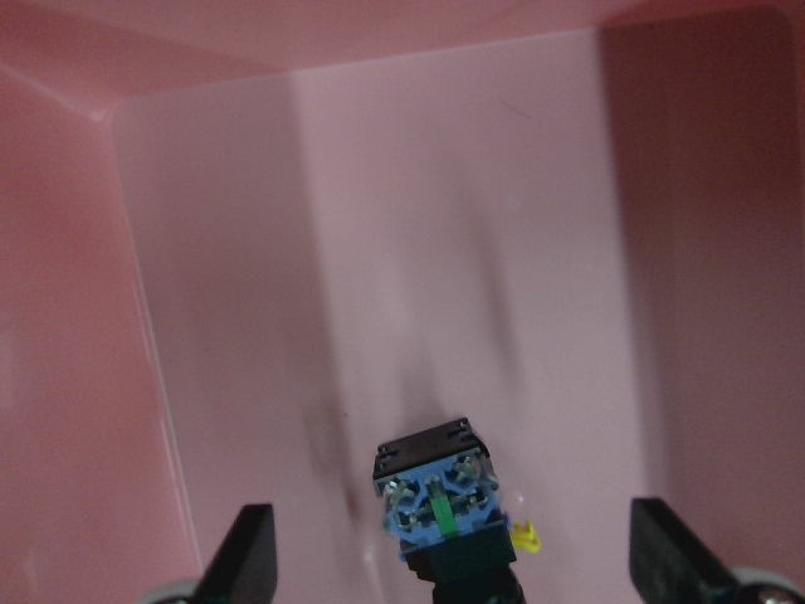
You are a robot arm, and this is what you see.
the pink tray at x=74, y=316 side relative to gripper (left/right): left
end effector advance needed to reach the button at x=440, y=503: 0.013 metres
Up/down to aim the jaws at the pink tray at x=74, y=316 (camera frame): up
